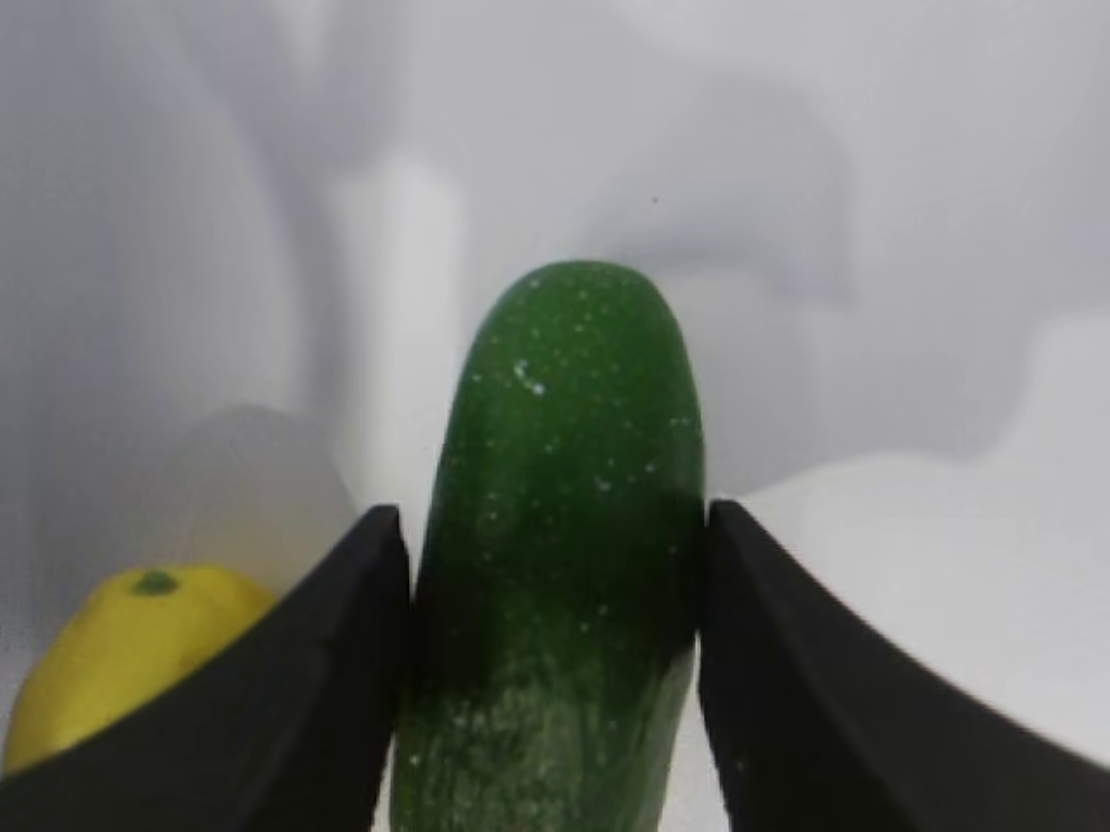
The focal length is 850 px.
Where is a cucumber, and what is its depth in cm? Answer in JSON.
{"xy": [552, 645], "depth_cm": 10.6}
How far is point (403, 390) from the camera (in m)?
0.153
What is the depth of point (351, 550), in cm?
10.0
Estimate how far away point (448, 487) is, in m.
0.115
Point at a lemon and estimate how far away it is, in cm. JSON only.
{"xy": [148, 624], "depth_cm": 13.4}
